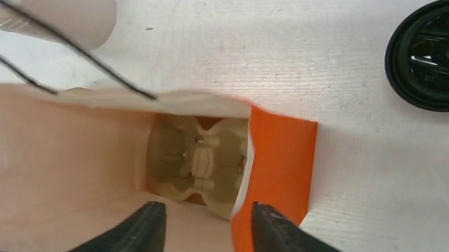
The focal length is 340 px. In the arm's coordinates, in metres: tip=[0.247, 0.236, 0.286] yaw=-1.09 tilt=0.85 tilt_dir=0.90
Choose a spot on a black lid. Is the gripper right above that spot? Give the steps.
Black lid: at (436, 59)
Where the gripper would land: (304, 139)
Offset right in the image ≈ 0.112 m
Offset up in the image ≈ 0.075 m
Image right, in the arm's axes = (cos(yaw), sin(yaw)) = (cos(-1.09), sin(-1.09)) = (0.462, -0.887)
Image up, in the arm's axes = (-sin(yaw), cos(yaw)) = (0.887, 0.462)
Move = offset right × image right + offset up × image up = 0.112 × (0.462, -0.887) + 0.075 × (0.887, 0.462) = (0.118, -0.065) m
Target = tip + move = (0.247, 0.236) + (0.118, -0.065) = (0.365, 0.171) m
Length of the move = √(0.118² + (-0.065)²) = 0.135 m
Lined up (within 0.02 m)? 0.135 ≥ 0.02, so no
